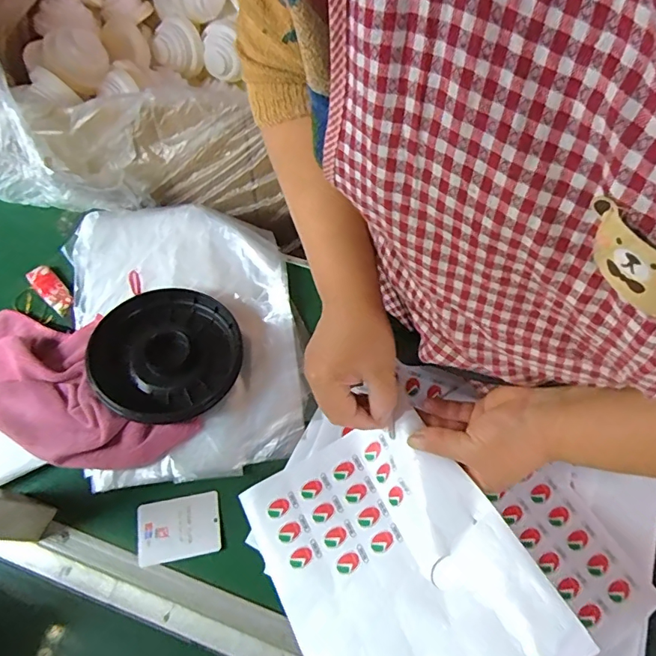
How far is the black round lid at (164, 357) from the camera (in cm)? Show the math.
Endpoints: (85, 356), (243, 356)
Actual span ≈ 15.6 cm
Apparent span = 243 - 85 = 158 px
Focal length ≈ 460 px
Distance from the camera = focal length × actual span / apparent span = 460 × 15.6 / 158 = 45.4 cm
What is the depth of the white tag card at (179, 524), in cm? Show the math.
Endpoints: (137, 537), (220, 521)
Actual span ≈ 7.4 cm
Apparent span = √((220 - 137)² + (537 - 521)²) = 85 px
Distance from the camera = focal length × actual span / apparent span = 460 × 7.4 / 85 = 40.0 cm
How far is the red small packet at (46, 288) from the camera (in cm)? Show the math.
Endpoints: (30, 270), (69, 312)
Actual span ≈ 6.4 cm
Apparent span = √((69 - 30)² + (312 - 270)²) = 57 px
Distance from the camera = focal length × actual span / apparent span = 460 × 6.4 / 57 = 51.6 cm
